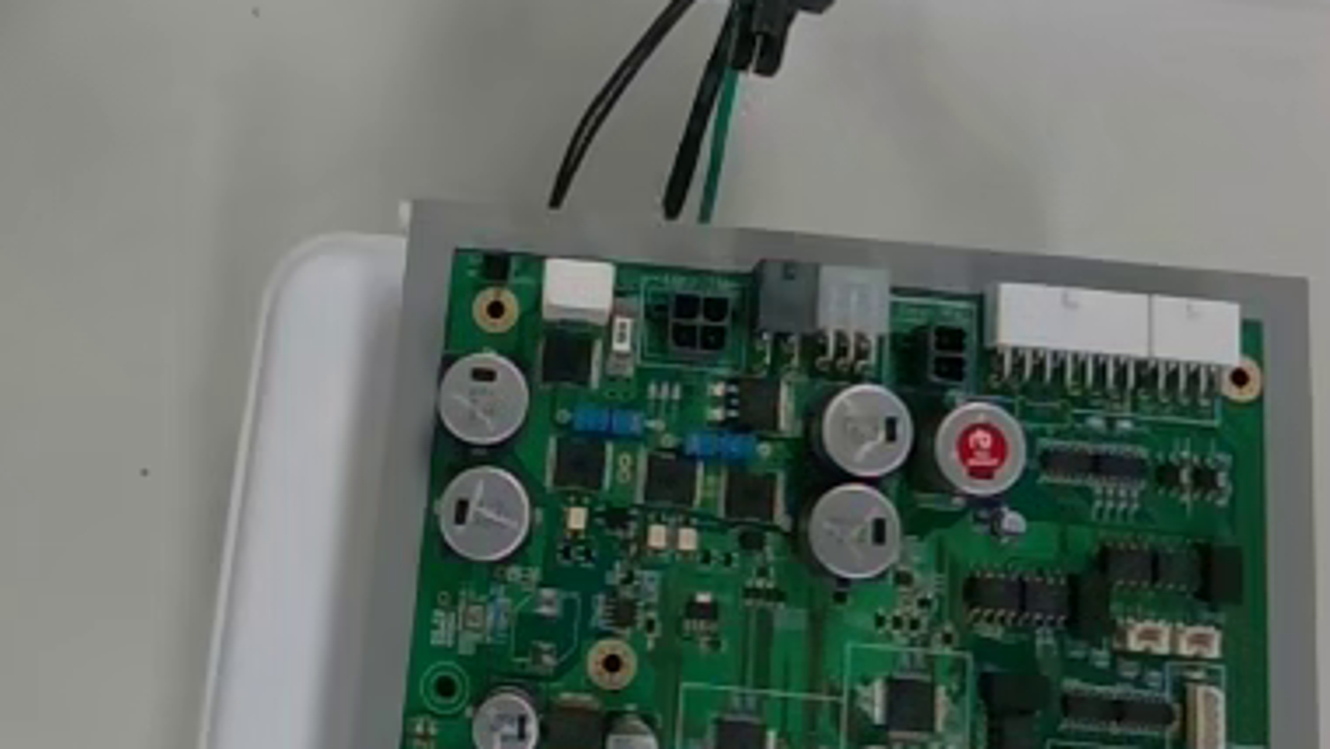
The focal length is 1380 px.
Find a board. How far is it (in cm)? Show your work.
Pixel: (680, 698)
Endpoints: (416, 596), (1266, 678)
Size in the image = √((1266 − 416)² + (678 − 596)²) = 854 px
Real size ≈ 16.9 cm
Depth = focal length × real size / size in the image = 1380 × 16.9 / 854 = 27.3 cm
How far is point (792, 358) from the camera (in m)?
0.28
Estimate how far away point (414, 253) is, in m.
0.29
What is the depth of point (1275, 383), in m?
0.28
